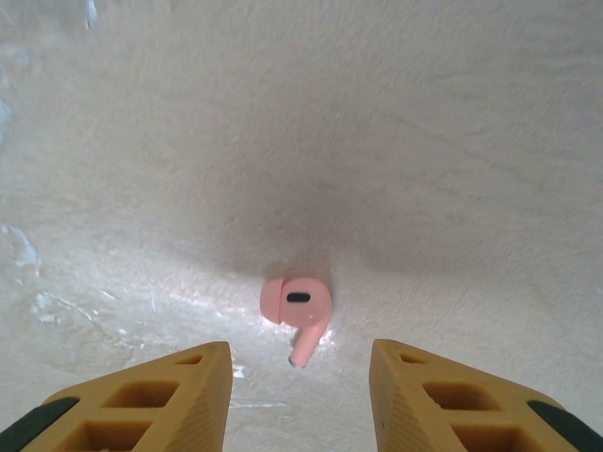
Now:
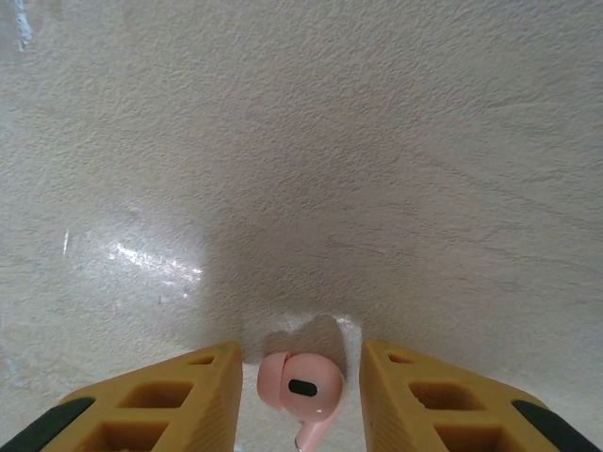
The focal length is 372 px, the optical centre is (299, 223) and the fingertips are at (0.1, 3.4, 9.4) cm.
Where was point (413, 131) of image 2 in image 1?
[381, 96]
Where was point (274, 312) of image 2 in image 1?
[274, 244]
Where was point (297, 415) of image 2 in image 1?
[292, 325]
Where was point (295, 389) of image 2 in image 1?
[292, 299]
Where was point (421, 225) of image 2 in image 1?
[389, 169]
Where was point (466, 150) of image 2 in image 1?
[421, 110]
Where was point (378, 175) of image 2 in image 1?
[357, 129]
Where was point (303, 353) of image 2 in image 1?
[298, 279]
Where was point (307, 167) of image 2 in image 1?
[304, 122]
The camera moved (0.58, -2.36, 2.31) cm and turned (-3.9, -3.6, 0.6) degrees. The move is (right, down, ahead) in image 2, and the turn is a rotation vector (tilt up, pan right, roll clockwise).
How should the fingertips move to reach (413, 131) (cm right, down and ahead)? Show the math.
Same point in image 1: (381, 96)
Lens distortion: small
Corrected for the turn = (381, 96) rotated by (3.9, 3.6, -0.6) degrees = (407, 64)
Parallax in y = 64 - 131 = -67 px
Pixels from centre = 64 - 223 = -159 px
Depth = (focal length * move down - pixels from centre * move ahead) / parallax = (372 * (-2.36) - (-159) * 2.31) / (-67) = (-877.92 - (-367.29)) / (-67) = -510.63 / (-67) = 7.6 cm
Right of the camera = (x - centre x) * depth / focal length = (413 - 299) * 7.6 / 372 = 2.3 cm
Down from the camera = (y - centre y) * depth / focal length = (131 - 223) * 7.6 / 372 = -1.9 cm
Offset = (right, down, depth) - fingertips = (2.3, -1.9, 7.6) - (0.1, 3.4, 9.4) = (2.2, -5.3, -1.8) cm
Between the fingers? no
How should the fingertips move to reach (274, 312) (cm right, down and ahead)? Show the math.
Same point in image 1: (274, 244)
Lens distortion: small
Corrected for the turn = (274, 244) rotated by (3.9, 3.6, -0.6) degrees = (298, 219)
Parallax in y = 219 - 312 = -93 px
Pixels from centre = 219 - 223 = -4 px
Depth = (focal length * move down - pixels from centre * move ahead) / parallax = (372 * (-2.36) - (-4) * 2.31) / (-93) = (-877.92 - (-9.24)) / (-93) = -868.68 / (-93) = 9.3 cm
Right of the camera = (x - centre x) * depth / focal length = (274 - 299) * 9.3 / 372 = -0.6 cm
Down from the camera = (y - centre y) * depth / focal length = (312 - 223) * 9.3 / 372 = 2.2 cm
Offset = (right, down, depth) - fingertips = (-0.6, 2.2, 9.3) - (0.1, 3.4, 9.4) = (-0.7, -1.2, -0.1) cm
Between the fingers? maybe
